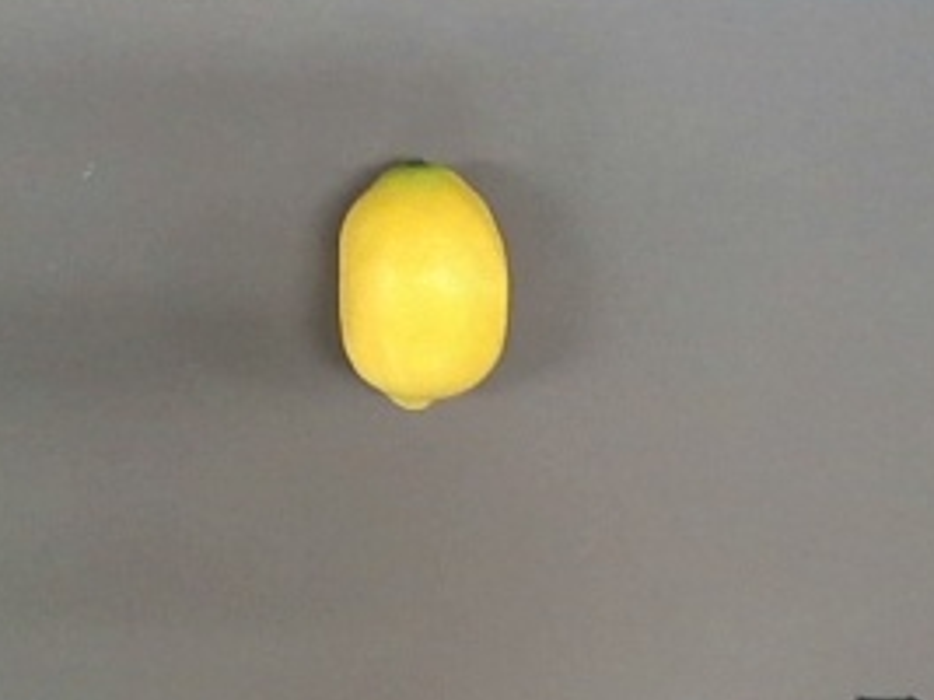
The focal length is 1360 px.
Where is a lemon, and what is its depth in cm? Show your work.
Location: (421, 246)
Opposite edges: (423, 162), (423, 407)
Apparent size = 407 − 162 = 245 px
Real size ≈ 8.8 cm
Depth = focal length × real size ÷ apparent size = 1360 × 8.8 ÷ 245 = 48.8 cm
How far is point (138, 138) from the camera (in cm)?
51.3
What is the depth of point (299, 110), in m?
0.512
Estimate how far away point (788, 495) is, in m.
0.556
